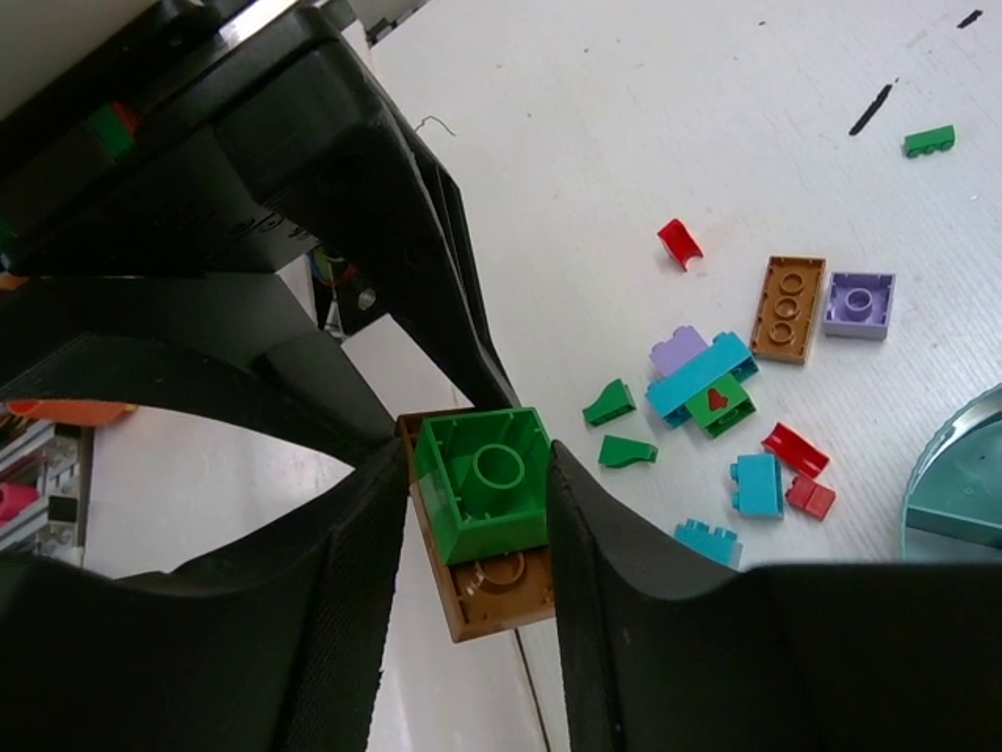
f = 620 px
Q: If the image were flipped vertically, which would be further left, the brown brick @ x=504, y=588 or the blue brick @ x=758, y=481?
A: The brown brick.
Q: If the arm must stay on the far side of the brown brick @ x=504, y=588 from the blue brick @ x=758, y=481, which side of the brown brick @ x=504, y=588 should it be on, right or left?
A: Left.
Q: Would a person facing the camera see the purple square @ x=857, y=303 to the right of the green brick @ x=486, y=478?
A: No.
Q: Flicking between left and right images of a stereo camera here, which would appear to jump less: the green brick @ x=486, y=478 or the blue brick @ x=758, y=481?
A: The blue brick.
